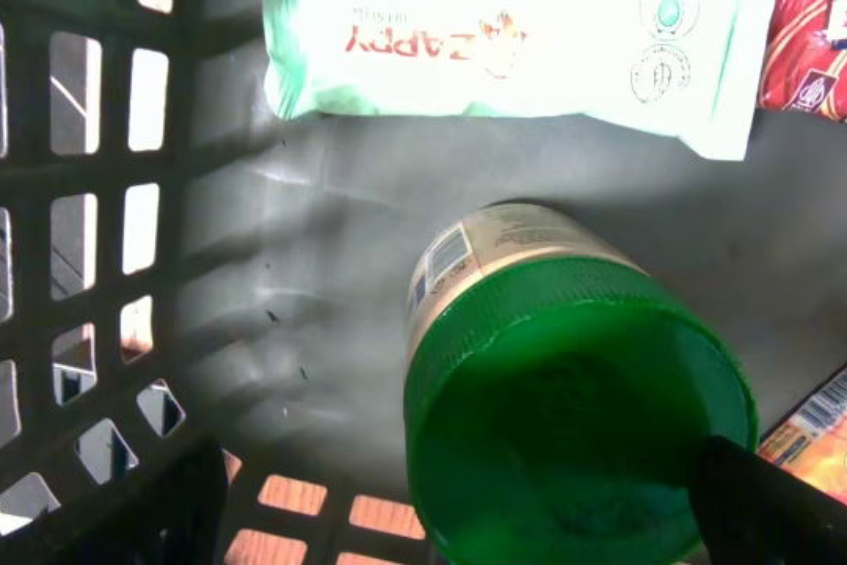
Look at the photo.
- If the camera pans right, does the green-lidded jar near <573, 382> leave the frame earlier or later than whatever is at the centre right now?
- later
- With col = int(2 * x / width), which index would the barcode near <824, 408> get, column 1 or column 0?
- column 1
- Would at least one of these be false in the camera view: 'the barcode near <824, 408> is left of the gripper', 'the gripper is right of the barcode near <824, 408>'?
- yes
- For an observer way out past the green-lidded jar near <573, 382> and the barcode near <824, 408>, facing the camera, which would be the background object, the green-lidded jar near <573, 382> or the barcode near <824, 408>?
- the green-lidded jar
